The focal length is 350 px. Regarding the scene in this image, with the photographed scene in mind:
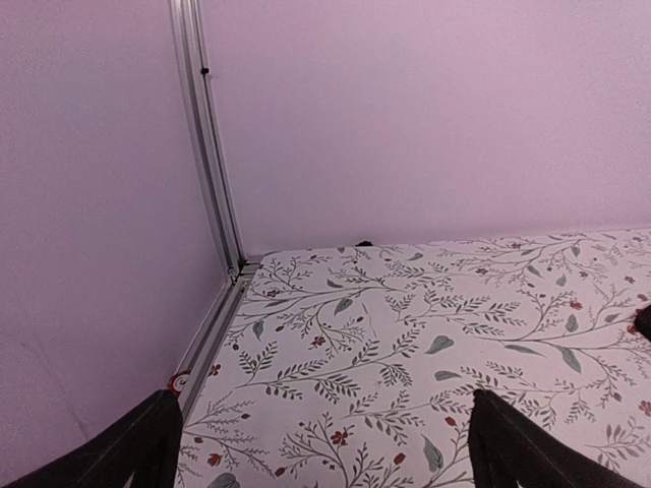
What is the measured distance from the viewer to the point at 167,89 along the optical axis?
0.38m

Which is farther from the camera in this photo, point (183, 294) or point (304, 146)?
point (304, 146)

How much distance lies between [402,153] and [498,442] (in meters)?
0.43

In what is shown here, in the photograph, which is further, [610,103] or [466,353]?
[610,103]

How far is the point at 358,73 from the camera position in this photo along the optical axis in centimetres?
41.6

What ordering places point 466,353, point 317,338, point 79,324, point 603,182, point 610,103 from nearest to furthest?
point 79,324 → point 466,353 → point 317,338 → point 610,103 → point 603,182

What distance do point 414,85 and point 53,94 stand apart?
0.41 m

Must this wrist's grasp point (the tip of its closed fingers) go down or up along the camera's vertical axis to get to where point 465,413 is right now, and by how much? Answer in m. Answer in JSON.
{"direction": "down", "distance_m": 0.084}

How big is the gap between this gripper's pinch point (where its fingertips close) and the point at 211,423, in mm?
208

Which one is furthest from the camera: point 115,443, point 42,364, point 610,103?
point 610,103

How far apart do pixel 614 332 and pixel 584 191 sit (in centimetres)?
28.0

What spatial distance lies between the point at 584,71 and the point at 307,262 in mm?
503

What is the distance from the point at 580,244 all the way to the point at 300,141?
0.44 m

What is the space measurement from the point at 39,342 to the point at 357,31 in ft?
1.54

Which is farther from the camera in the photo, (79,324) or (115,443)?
(79,324)

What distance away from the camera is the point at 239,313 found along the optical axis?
0.39 m

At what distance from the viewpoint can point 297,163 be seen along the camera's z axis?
18.79 inches

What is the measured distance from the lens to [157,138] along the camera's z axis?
1.181 feet

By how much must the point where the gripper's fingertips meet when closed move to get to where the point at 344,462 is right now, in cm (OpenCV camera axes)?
(1.5, 10.6, 11.8)

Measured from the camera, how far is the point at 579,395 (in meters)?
0.21

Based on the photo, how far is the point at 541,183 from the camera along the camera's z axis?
45.0 cm

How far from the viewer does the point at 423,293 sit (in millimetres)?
382

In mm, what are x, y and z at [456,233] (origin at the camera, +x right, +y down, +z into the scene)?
(203, -9, 500)

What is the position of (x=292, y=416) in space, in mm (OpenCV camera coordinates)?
(-24, 142, 254)

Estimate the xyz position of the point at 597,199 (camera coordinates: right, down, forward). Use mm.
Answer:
(454, -65, 446)

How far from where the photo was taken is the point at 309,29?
15.53 inches

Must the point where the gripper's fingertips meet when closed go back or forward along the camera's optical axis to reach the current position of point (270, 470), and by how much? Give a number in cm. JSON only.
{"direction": "forward", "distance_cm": 11.6}
